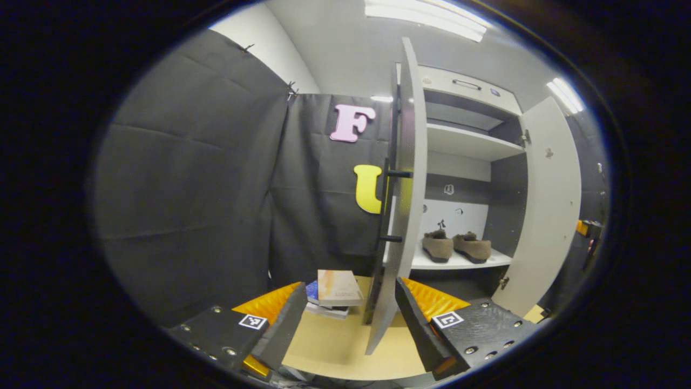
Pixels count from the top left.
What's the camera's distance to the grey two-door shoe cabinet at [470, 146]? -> Around 51.8cm.
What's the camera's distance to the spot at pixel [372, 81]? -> Around 217.0cm.
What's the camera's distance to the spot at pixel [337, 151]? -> Around 111.2cm.
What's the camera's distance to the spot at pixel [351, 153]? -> Around 111.2cm.
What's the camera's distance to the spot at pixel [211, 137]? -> Around 57.9cm.
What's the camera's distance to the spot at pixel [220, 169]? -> Around 65.4cm.
